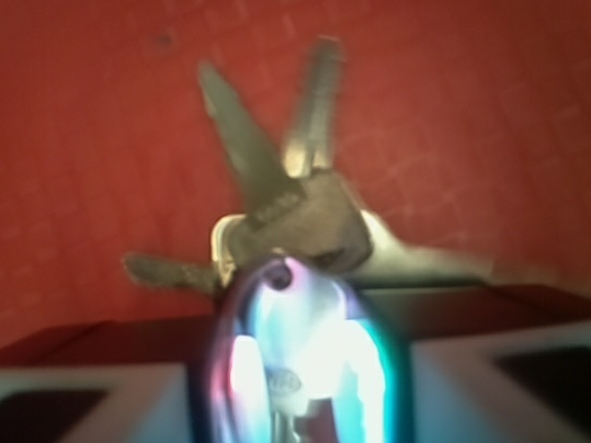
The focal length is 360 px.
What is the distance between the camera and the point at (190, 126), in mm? 75 mm.
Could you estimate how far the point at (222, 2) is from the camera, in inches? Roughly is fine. 3 in.
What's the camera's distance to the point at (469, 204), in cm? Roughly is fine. 7 cm.
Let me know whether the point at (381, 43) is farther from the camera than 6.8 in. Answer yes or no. No.
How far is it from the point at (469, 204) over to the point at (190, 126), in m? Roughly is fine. 0.06 m.
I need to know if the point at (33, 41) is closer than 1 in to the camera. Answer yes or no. No.
